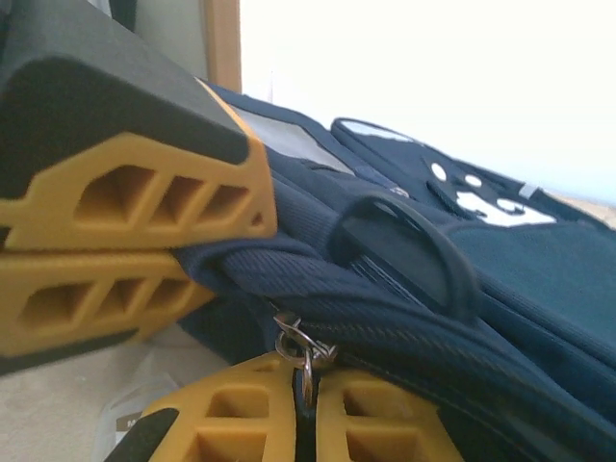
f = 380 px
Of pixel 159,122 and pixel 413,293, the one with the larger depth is pixel 413,293.
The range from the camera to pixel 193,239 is 2.9 inches.
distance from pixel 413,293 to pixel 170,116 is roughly 2.4 inches
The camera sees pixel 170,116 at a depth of 2.0 inches.
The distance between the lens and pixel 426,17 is 19.1 inches.
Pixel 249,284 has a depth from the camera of 3.1 inches.
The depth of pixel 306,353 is 3.0 inches.
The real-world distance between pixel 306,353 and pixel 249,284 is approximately 0.7 inches.
